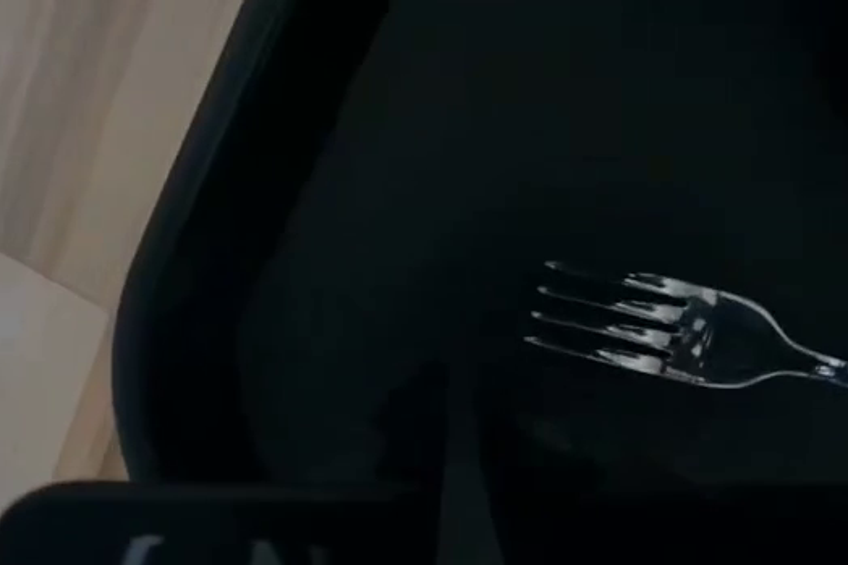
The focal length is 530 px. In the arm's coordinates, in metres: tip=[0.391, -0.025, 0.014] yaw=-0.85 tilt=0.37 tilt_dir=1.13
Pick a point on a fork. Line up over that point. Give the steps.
Fork: pixel (699, 337)
Spot straight below the gripper: (472, 368)
Gap right in the image ≈ 0.055 m
Gap up in the image ≈ 0.009 m
Image right, in the arm's axes = (cos(yaw), sin(yaw)) = (cos(-0.85), sin(-0.85)) = (0.660, -0.751)
Image up, in the arm's axes = (-sin(yaw), cos(yaw)) = (0.751, 0.660)
Move = gap right * image right + gap up * image up = 0.055 * (0.660, -0.751) + 0.009 * (0.751, 0.660) = (0.043, -0.035) m
Goal = tip + move = (0.391, -0.025) + (0.043, -0.035) = (0.434, -0.060) m
Distance to move = sqrt(0.043^2 + (-0.035)^2) = 0.055 m
Lined up before the move (within 0.02 m)? 0.055 >= 0.02, so no
